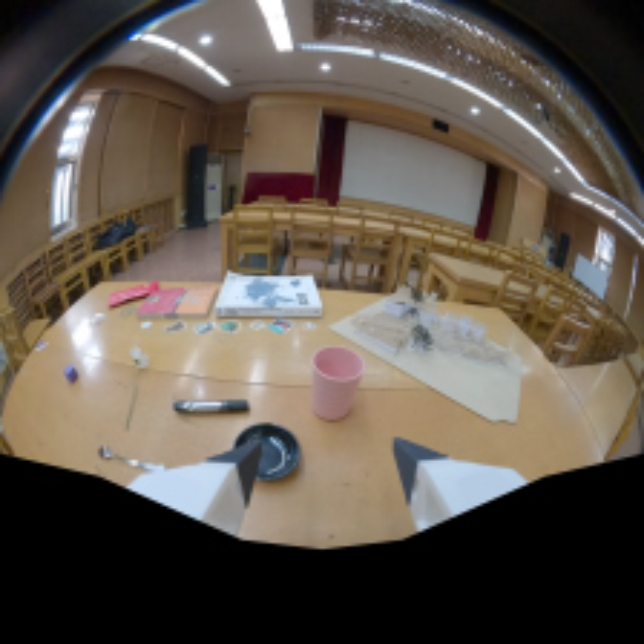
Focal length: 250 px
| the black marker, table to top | 20 mm. |
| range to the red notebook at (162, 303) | 629 mm. |
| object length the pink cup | 113 mm. |
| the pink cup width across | 62 mm. |
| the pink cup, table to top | 102 mm. |
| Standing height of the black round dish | 25 mm. |
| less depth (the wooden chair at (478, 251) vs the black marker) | The black marker. |
